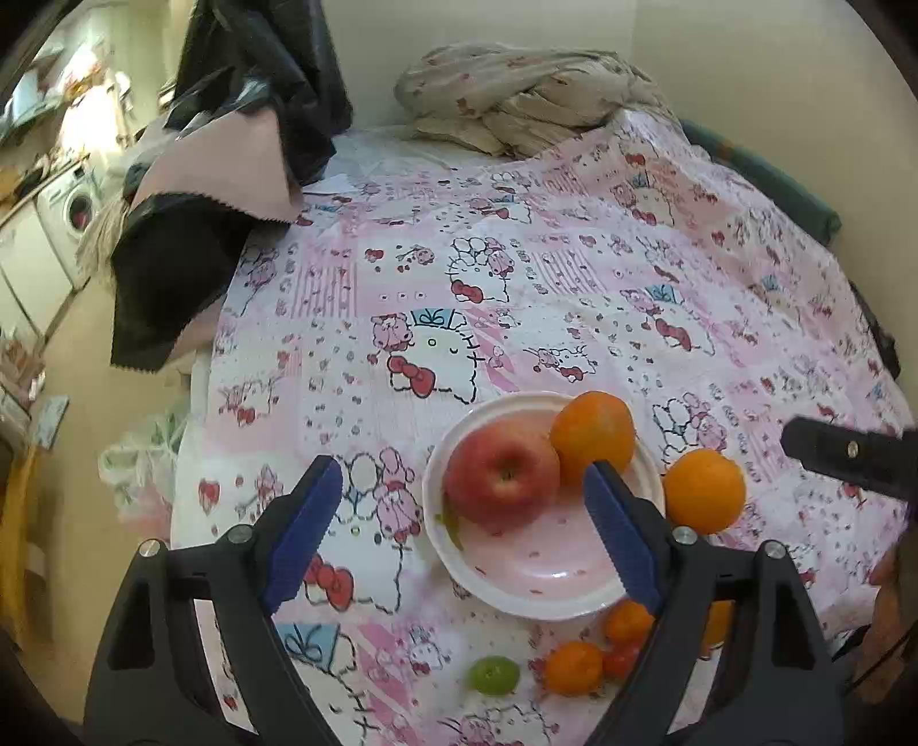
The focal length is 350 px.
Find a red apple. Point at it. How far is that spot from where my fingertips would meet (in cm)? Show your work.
Where the fingertips would meet: pixel (460, 459), depth ≈ 13.1 cm
Red apple: pixel (502, 477), depth ≈ 22.2 cm
Ahead = object depth − fingertip depth = 22.2 − 13.1 = 9.1 cm
Right of the fingertips ≈ 2.7 cm
Down from the fingertips ≈ 3.7 cm
Straight-line distance = √(ahead² + right² + down²) = √(9.1² + 2.7² + 3.7²) = 10.2 cm
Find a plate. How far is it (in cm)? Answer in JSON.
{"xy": [549, 571], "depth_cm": 23.6}
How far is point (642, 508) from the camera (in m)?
0.084
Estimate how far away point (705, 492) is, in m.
0.224
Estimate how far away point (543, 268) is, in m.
0.485
